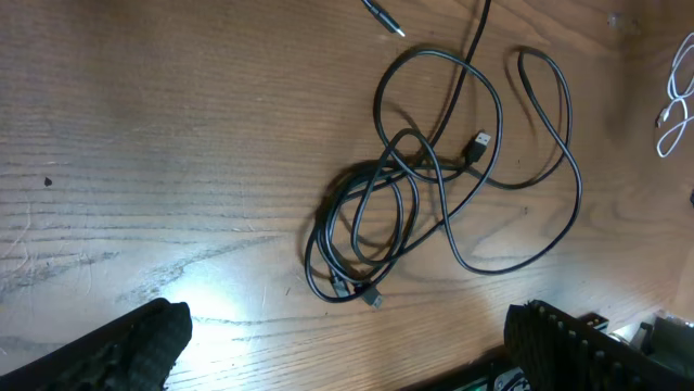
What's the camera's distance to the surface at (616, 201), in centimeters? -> Looks like 52.9 centimeters.
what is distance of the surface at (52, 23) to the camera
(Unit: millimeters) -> Approximately 175 millimeters.
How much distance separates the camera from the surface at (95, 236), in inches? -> Around 8.2 inches.
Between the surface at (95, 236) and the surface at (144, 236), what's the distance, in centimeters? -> 2.5 centimeters
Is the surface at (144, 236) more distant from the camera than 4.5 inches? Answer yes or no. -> yes
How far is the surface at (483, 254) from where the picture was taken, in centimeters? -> Its depth is about 39.8 centimeters.
